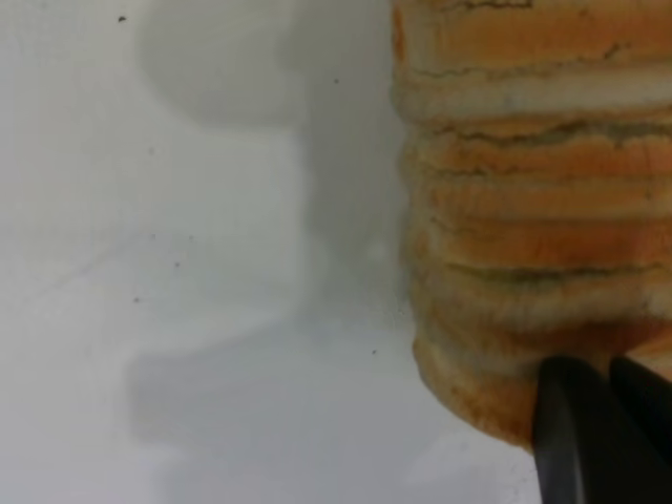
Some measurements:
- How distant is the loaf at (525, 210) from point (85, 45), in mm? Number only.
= 100
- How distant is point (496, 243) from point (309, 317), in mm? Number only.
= 58
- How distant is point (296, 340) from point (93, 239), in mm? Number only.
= 54
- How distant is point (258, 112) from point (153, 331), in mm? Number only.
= 59
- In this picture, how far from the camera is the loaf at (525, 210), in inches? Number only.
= 4.5
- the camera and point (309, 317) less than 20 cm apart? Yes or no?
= yes
